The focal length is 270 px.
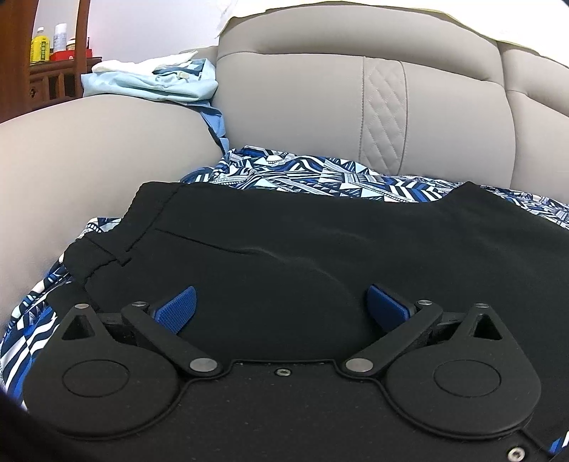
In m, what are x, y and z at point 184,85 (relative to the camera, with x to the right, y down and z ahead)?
(-0.188, -0.268, 0.429)

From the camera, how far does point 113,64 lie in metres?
0.40

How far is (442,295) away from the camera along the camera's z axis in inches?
5.35

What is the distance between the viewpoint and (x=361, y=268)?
16.1 cm

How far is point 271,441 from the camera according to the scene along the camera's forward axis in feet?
0.12

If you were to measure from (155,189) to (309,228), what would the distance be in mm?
146

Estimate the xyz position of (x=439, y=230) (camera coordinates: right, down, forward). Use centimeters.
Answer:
(12.7, 0.3, 19.1)

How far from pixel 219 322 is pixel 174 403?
0.09m

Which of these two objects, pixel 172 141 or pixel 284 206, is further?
pixel 172 141

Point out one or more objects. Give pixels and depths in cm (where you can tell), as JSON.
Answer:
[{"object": "black pants", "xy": [320, 242], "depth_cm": 17.9}, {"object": "beige sofa", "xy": [302, 107], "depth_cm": 45.2}, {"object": "wooden shelf", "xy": [53, 82]}, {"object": "blue-and-white patterned cloth", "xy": [320, 181], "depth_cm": 34.3}]

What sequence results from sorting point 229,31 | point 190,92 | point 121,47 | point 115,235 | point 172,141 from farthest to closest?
1. point 121,47
2. point 229,31
3. point 190,92
4. point 172,141
5. point 115,235

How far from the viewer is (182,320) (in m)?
0.12

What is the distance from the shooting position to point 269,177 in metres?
0.37

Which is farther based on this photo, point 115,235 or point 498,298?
point 115,235

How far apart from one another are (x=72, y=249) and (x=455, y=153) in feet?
1.87

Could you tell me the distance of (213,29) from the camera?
65.7 centimetres

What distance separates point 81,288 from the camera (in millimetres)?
141

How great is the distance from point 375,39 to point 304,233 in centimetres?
47.1
